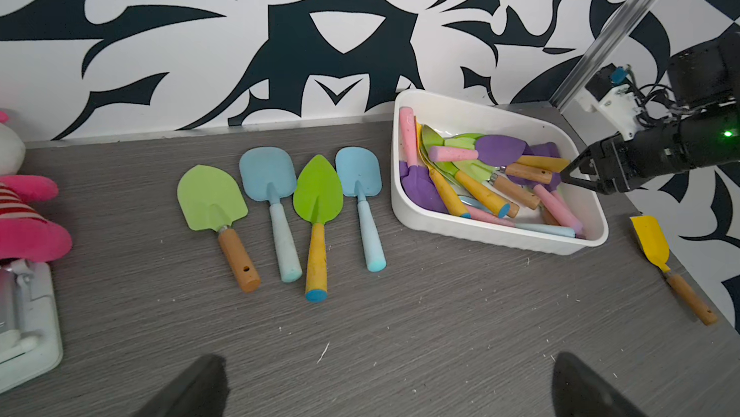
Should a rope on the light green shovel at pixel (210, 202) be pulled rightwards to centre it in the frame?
yes
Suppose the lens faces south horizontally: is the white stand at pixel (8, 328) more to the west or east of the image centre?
east
